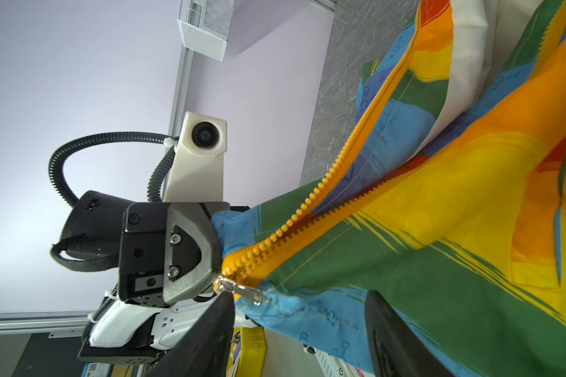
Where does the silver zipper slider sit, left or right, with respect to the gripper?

Left.

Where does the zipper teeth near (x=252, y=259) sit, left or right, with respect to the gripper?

Left.

